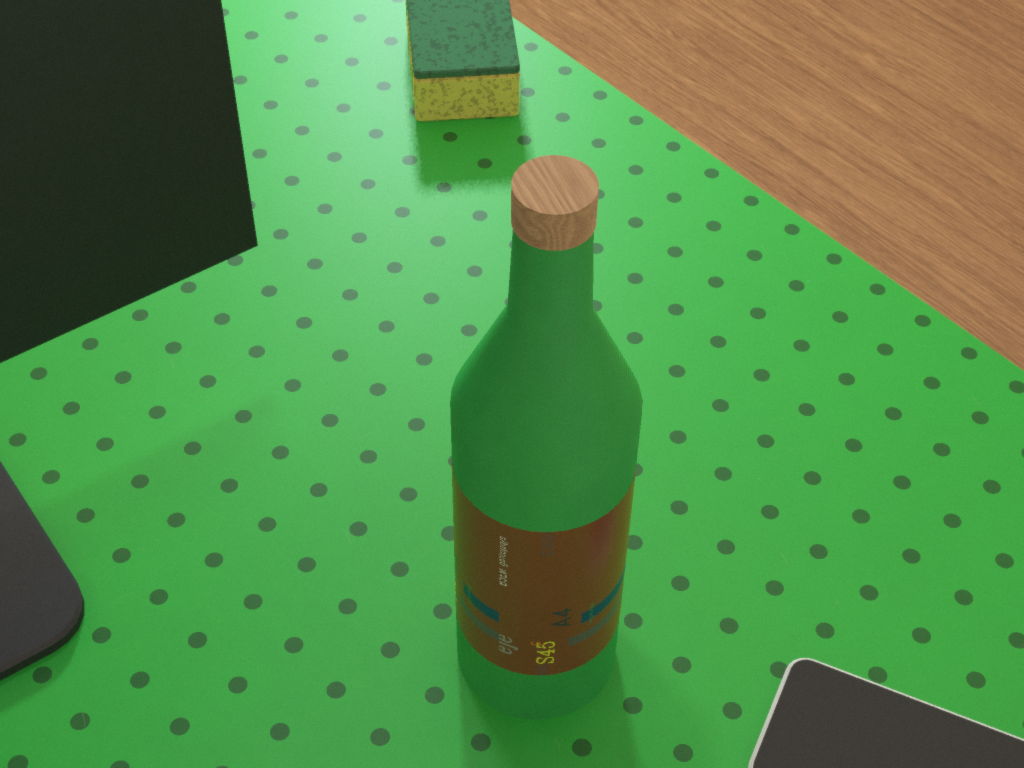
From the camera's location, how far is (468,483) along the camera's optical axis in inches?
25.86

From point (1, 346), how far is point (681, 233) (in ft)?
1.34

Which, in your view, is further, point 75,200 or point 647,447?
point 647,447

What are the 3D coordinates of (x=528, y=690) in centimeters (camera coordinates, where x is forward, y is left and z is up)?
(74.9, -0.7, -13.9)

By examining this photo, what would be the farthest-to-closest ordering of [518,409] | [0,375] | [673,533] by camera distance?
[0,375], [673,533], [518,409]

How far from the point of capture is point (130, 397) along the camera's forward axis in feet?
2.93

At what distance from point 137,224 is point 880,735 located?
41.3 centimetres

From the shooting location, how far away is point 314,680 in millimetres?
781

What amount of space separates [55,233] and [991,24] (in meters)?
1.74

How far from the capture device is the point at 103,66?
686 mm

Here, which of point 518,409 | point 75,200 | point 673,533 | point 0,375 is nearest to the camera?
point 518,409

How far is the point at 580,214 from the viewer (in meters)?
0.56

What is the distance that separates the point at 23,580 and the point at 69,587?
0.077 feet

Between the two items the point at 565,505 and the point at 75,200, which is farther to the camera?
the point at 75,200

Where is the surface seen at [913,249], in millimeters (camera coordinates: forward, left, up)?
(1917, -466, 156)

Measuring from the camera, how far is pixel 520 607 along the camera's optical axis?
0.70 m

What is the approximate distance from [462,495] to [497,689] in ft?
0.43

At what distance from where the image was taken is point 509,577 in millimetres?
684

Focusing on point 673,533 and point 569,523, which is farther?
point 673,533

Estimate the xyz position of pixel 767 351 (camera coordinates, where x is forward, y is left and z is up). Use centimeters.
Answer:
(92.0, -14.2, 1.8)

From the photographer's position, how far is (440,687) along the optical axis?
0.78 metres

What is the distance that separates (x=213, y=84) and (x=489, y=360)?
0.668ft

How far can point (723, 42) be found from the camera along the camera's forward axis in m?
2.16
